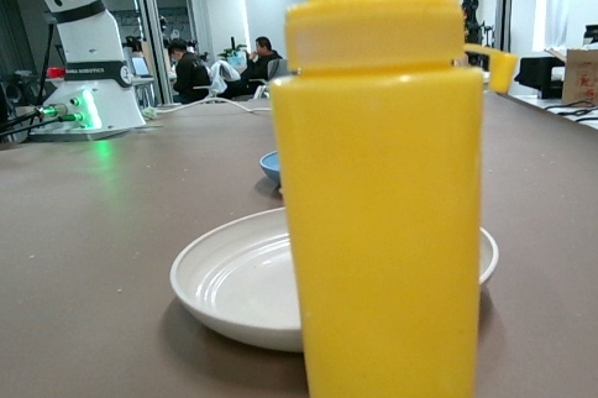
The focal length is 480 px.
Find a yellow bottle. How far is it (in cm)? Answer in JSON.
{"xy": [378, 119], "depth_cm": 8.7}
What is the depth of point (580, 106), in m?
1.182
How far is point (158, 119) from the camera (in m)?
1.264
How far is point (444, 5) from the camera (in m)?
0.087
